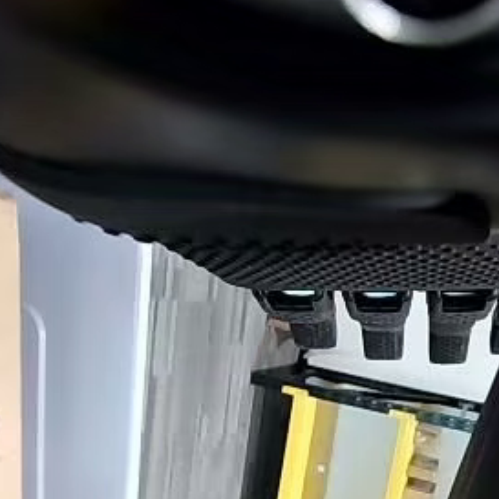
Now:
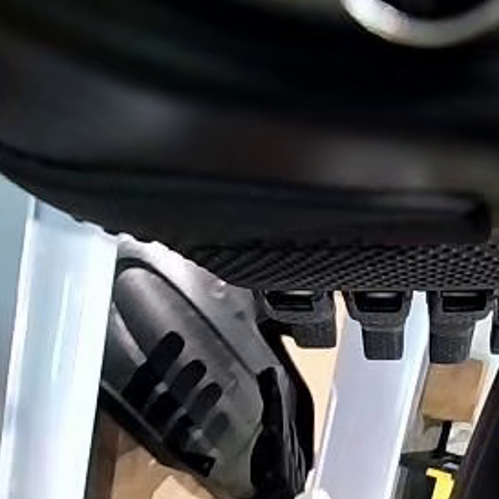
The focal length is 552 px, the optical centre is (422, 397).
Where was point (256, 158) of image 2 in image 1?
on the gripper
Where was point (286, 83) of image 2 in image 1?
on the gripper
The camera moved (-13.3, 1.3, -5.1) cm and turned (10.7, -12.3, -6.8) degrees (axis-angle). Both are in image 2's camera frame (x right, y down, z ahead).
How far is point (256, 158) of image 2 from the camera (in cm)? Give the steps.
Match in image 1: it moves with the camera, so can't triangulate
Depth ≈ 5.0 cm
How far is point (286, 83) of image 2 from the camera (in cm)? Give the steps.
Match in image 1: it moves with the camera, so can't triangulate
Depth ≈ 4.4 cm
